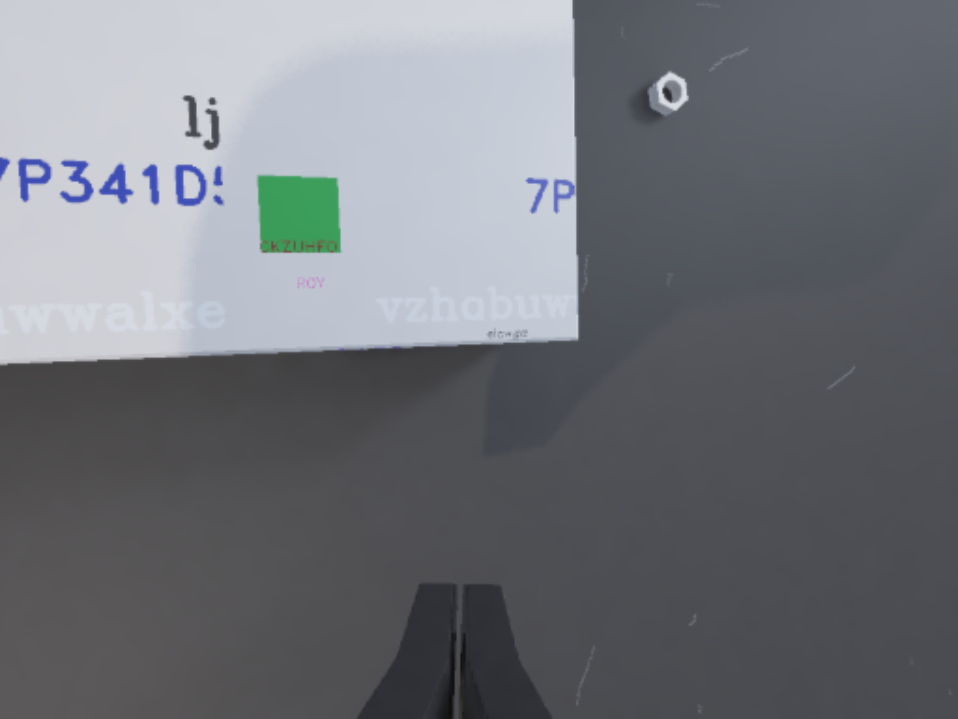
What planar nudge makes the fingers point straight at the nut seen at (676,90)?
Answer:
6.5 cm to the right / 12.1 cm up.
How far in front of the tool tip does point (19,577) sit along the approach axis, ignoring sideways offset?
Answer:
Roughly 2.3 cm.
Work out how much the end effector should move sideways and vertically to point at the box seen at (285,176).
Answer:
3.3 cm to the left / 8.8 cm up.
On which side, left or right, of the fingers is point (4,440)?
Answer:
Left.
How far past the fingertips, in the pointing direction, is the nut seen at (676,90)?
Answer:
Roughly 8.3 cm.
